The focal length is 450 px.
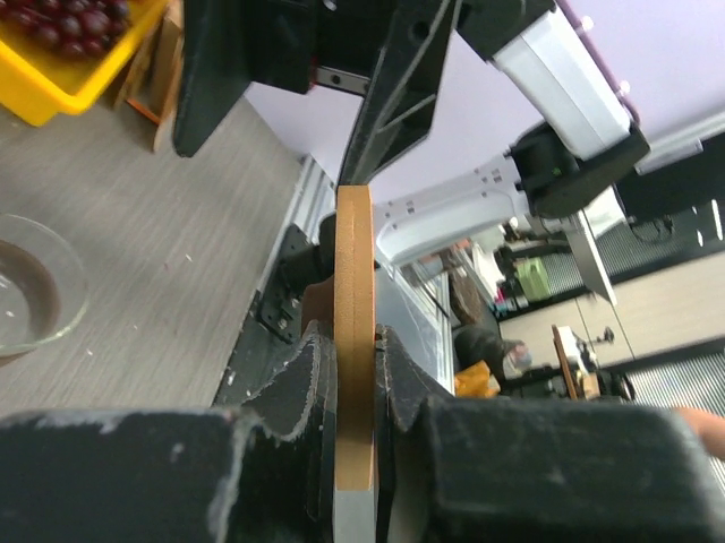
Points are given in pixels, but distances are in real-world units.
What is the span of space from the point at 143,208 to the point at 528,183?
0.41m

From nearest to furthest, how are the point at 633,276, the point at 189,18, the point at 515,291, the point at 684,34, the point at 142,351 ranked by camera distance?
the point at 189,18 → the point at 142,351 → the point at 684,34 → the point at 633,276 → the point at 515,291

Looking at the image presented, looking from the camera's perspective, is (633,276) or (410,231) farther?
(633,276)

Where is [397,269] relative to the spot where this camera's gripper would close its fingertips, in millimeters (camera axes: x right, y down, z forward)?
(79, -28, 858)

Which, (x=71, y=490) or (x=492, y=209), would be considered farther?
(x=492, y=209)

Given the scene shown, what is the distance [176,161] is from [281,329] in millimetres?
246

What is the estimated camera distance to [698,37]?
658 millimetres

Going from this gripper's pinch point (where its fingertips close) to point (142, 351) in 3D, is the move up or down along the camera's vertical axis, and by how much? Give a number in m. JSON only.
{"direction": "down", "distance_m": 0.054}

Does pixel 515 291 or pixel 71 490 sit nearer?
pixel 71 490

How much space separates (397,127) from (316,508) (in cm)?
20.5

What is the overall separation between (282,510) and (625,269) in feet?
16.01

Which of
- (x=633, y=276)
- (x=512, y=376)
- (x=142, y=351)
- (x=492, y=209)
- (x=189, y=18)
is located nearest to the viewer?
(x=189, y=18)

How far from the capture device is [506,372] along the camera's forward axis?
10.955 feet

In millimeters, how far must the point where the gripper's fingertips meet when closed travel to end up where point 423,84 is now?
142

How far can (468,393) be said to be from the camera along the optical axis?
3.24 meters

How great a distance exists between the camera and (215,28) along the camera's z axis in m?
0.21

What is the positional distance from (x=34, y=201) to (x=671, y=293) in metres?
4.60

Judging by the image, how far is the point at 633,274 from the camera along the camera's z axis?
4157mm

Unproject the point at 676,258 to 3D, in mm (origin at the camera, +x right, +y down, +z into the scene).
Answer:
(2836, -140, 3983)

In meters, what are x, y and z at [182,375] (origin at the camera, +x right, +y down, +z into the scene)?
(-0.178, 0.100, 0.437)

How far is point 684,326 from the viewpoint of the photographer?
3.67 m

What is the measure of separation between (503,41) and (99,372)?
405mm

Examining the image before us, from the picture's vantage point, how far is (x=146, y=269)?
17.55 inches

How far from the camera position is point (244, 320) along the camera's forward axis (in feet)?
1.76

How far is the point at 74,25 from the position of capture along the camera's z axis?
415 mm

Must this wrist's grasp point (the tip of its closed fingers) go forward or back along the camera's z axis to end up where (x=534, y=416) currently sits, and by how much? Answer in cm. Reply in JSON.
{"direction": "back", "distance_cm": 11.5}

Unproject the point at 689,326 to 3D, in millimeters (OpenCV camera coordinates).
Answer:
(2706, 436, 3654)
